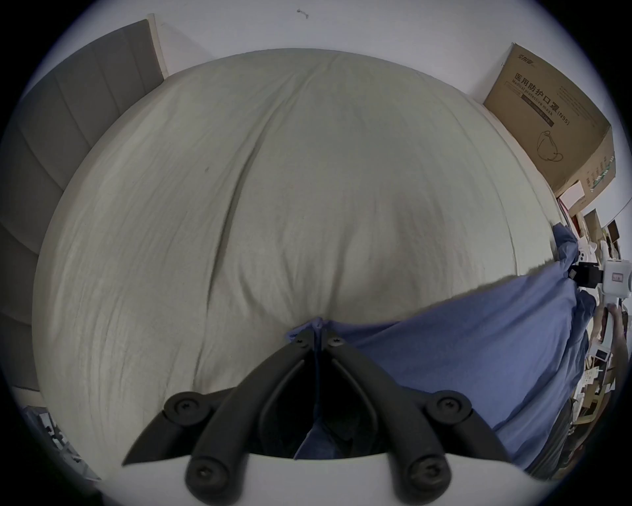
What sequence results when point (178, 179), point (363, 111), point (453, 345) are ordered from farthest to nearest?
1. point (363, 111)
2. point (178, 179)
3. point (453, 345)

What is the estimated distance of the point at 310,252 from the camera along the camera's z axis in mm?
107

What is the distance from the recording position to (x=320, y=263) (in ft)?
0.345

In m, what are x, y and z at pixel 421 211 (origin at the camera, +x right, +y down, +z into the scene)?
(0.080, -0.032, 0.125)

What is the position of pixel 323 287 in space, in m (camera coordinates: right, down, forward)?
(0.004, 0.018, 0.100)

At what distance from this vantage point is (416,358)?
0.315 ft

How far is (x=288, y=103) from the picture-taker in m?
0.175

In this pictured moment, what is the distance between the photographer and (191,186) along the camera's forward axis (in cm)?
12.1

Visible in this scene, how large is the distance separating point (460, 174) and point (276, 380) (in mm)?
236

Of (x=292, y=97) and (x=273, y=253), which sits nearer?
(x=273, y=253)

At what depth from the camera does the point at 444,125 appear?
0.201m

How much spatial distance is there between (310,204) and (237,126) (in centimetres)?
12.9

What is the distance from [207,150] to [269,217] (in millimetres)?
104

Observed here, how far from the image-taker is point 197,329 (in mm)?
85

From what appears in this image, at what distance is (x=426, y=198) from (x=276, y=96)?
219 mm

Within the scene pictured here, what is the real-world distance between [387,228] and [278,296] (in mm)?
80

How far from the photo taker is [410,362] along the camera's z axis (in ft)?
0.312

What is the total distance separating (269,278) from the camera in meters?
0.100

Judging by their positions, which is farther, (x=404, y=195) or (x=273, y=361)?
(x=404, y=195)

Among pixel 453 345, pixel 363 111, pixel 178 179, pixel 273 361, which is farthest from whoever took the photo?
pixel 363 111

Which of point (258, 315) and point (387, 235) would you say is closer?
point (258, 315)

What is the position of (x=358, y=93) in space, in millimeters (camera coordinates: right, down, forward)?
(61, -233, 203)
